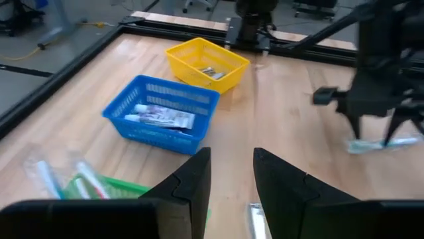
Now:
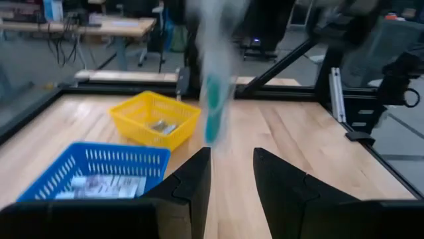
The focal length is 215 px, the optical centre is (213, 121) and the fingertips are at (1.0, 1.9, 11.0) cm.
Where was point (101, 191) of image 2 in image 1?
[159, 118]
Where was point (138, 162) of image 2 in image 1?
[190, 100]
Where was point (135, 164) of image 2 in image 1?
[187, 102]
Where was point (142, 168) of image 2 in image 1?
[192, 105]
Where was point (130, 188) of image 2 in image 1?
[182, 120]
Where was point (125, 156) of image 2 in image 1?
[179, 93]
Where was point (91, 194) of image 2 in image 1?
[152, 119]
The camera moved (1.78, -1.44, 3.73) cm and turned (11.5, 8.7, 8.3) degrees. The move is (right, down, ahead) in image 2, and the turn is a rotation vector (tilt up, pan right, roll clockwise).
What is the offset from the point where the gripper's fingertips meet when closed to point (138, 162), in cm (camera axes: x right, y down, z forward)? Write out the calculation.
Match in image 1: (190, 100)
Lens distortion: small
Corrected for the turn = (190, 100) rotated by (-11.5, -8.7, -8.3) degrees = (156, 149)
Disparity in x = 156 − 138 = 18 px
Pixels from centre = 156 − 213 = -57 px
Depth = (focal length × move right − pixels from centre × move ahead) ÷ disparity = (215 × 1.78 − (-57) × 3.73) ÷ 18 = (382.7 − (-212.61)) ÷ 18 = 595.31 ÷ 18 = 33.1 cm
Right of the camera = (x − centre x) × depth ÷ focal length = (138 − 213) × 33.1 ÷ 215 = -11.5 cm
Down from the camera = (y − centre y) × depth ÷ focal length = (162 − 121) × 33.1 ÷ 215 = 6.3 cm
From the fingertips = (right, down, depth) − fingertips = (-11.5, 6.3, 33.1) − (1.0, 1.9, 11.0) = (-12.5, 4.4, 22.1) cm
Between the fingers? no
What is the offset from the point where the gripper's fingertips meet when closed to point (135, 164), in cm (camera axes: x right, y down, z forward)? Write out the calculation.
Match in image 1: (187, 102)
Lens distortion: small
Corrected for the turn = (187, 102) rotated by (-11.5, -8.7, -8.3) degrees = (153, 152)
Disparity in x = 153 − 135 = 18 px
Pixels from centre = 153 − 213 = -60 px
Depth = (focal length × move right − pixels from centre × move ahead) ÷ disparity = (215 × 1.78 − (-60) × 3.73) ÷ 18 = (382.7 − (-223.8)) ÷ 18 = 606.5 ÷ 18 = 33.7 cm
Right of the camera = (x − centre x) × depth ÷ focal length = (135 − 213) × 33.7 ÷ 215 = -12.2 cm
Down from the camera = (y − centre y) × depth ÷ focal length = (164 − 121) × 33.7 ÷ 215 = 6.7 cm
From the fingertips = (right, down, depth) − fingertips = (-12.2, 6.7, 33.7) − (1.0, 1.9, 11.0) = (-13.2, 4.8, 22.7) cm
Between the fingers? no
